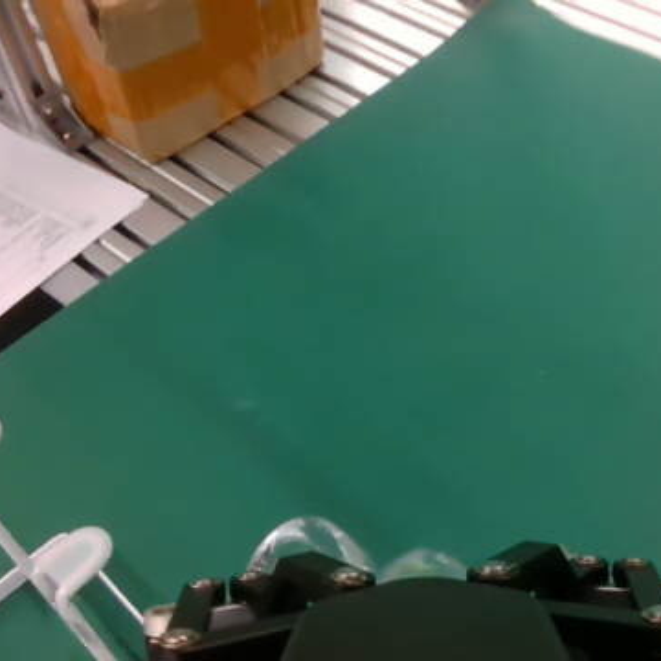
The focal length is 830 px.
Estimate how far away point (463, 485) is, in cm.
49.5
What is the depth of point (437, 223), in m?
0.631
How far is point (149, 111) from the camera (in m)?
0.647
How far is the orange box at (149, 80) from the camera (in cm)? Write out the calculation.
Actual span ≈ 18.7 cm
Opposite edges: (65, 80), (294, 80)
Apparent span = 294 − 65 = 229 px
Depth = focal length × actual span ÷ apparent span = 830 × 18.7 ÷ 229 = 67.8 cm
